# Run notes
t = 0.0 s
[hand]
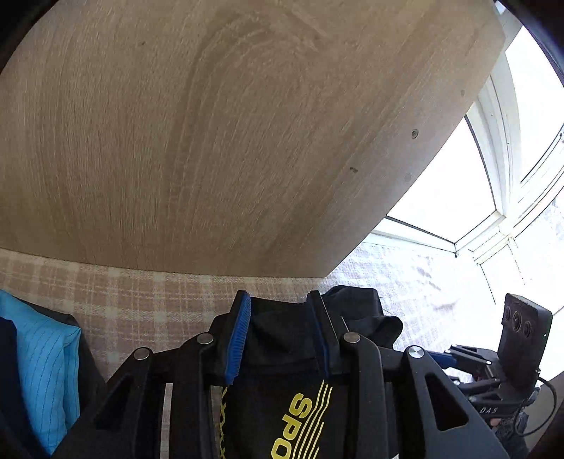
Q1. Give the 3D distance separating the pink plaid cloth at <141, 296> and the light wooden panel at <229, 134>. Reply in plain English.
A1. It's about 15.6 cm.

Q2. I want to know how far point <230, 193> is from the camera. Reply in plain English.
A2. It's 15.6 cm away.

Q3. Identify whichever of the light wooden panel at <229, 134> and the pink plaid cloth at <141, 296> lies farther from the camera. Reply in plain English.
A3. The pink plaid cloth is the more distant one.

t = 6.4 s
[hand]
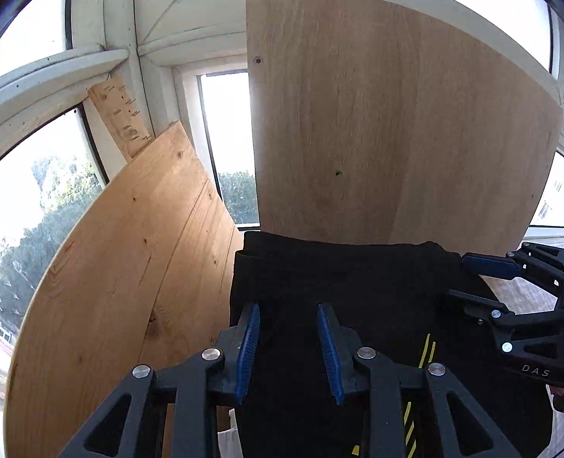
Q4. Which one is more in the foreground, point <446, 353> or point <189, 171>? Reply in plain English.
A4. Point <446, 353>, by the look of it.

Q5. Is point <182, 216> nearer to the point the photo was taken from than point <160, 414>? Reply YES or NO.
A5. NO

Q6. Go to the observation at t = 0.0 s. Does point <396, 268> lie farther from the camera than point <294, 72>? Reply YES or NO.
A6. YES

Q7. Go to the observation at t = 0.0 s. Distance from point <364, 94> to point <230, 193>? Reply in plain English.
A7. My estimate is 12.1 cm.

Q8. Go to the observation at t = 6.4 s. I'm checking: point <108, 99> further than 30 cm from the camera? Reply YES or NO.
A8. NO

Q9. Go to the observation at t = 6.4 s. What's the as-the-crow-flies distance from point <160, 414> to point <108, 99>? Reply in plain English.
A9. They're about 24.3 cm apart.

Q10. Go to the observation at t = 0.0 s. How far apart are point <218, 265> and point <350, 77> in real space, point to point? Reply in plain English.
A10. About 19.6 cm.

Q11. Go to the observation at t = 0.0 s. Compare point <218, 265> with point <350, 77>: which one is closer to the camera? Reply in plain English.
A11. The closer one is point <350, 77>.

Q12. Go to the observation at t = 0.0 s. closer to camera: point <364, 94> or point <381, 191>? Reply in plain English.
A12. Pretty sure it's point <364, 94>.

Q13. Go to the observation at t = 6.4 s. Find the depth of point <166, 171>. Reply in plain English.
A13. 22.0 cm, roughly.

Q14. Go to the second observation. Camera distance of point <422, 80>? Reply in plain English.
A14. About 18.0 cm from the camera.

